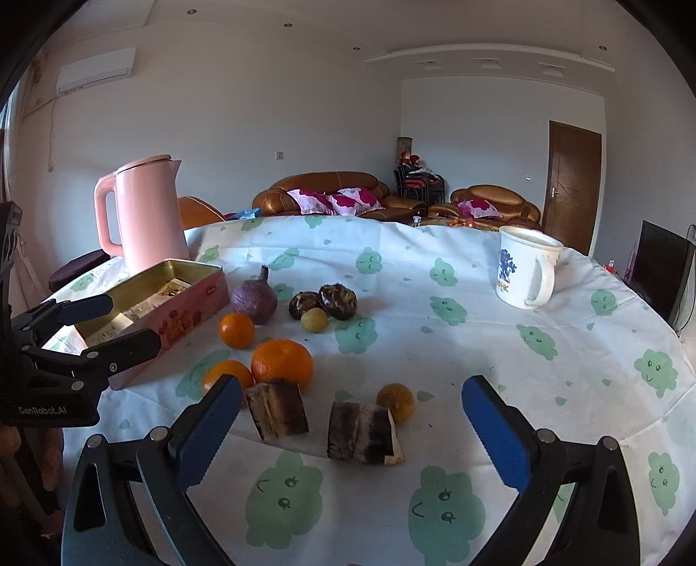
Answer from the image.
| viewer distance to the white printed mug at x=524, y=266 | 286 millimeters. |
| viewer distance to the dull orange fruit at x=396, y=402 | 165 millimeters. |
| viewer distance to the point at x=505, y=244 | 307 millimeters. |
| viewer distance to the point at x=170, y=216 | 389 millimeters. |
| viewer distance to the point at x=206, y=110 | 1836 millimeters. |
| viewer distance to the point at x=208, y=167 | 2121 millimeters. |
